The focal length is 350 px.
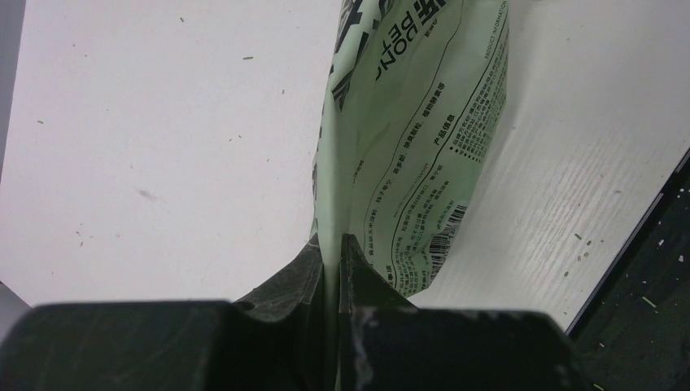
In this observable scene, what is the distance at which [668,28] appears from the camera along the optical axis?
218 mm

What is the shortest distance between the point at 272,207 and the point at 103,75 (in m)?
0.274

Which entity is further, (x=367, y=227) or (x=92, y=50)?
(x=92, y=50)

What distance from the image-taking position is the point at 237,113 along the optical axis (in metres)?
0.347

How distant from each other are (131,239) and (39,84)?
0.248m

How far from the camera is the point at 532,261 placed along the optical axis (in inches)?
10.33

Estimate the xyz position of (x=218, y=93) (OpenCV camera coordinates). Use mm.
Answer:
(-132, -107, 353)

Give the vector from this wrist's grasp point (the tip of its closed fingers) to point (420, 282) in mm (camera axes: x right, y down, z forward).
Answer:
(48, 34, 67)

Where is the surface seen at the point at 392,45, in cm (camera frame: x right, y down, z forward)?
(1.8, -6.5, 14.7)

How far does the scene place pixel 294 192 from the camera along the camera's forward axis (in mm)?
333

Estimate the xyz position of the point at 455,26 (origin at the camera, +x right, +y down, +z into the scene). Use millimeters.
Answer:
(52, -85, 172)

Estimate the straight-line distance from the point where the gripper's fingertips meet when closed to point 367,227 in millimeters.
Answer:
34

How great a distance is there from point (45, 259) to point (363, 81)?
0.591 m

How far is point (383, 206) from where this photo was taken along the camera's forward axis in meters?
0.187

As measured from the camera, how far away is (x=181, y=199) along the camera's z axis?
1.275ft

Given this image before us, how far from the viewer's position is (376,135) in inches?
6.52

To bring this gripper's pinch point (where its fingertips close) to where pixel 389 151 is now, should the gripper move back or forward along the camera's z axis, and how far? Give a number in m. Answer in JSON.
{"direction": "forward", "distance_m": 0.026}

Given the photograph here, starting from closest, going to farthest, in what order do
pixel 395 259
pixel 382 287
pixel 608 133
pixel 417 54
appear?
1. pixel 382 287
2. pixel 417 54
3. pixel 395 259
4. pixel 608 133

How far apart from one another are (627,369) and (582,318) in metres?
0.043

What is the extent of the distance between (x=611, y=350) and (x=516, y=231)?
0.104 meters

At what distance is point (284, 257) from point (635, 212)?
0.284m

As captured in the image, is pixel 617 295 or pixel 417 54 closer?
pixel 417 54

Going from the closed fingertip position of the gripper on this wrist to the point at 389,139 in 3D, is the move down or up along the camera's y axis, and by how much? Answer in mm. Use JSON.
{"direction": "up", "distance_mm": 46}

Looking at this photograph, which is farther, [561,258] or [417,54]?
[561,258]

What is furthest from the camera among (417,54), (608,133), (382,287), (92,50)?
(92,50)

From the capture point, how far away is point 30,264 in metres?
0.518

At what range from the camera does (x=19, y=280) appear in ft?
1.753
